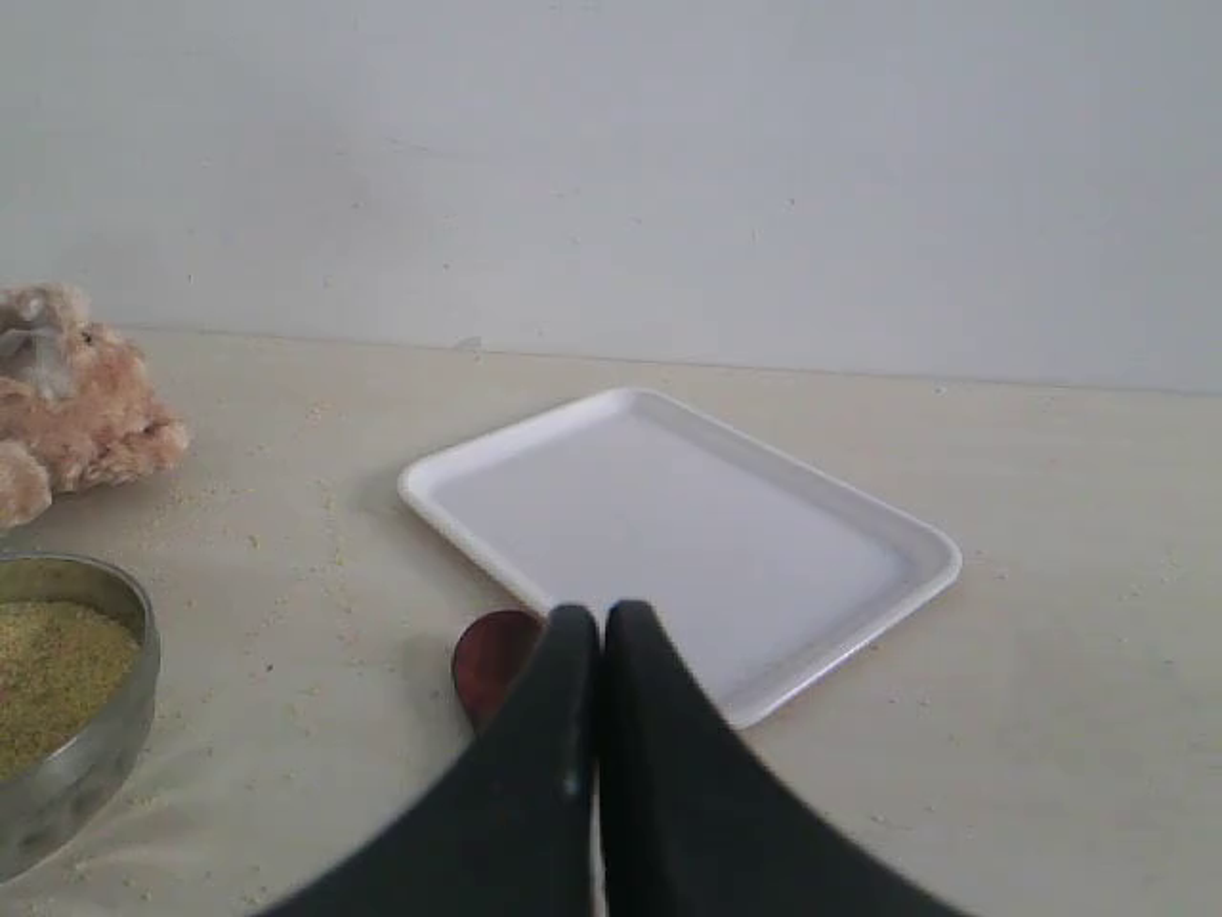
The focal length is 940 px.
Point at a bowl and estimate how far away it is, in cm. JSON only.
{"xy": [58, 793], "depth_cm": 30.2}
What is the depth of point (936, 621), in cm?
44.0
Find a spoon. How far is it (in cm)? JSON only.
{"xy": [499, 640], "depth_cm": 39.5}
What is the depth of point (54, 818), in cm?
30.6
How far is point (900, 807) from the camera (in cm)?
34.9
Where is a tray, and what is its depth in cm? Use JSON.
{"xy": [621, 495], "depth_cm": 53.1}
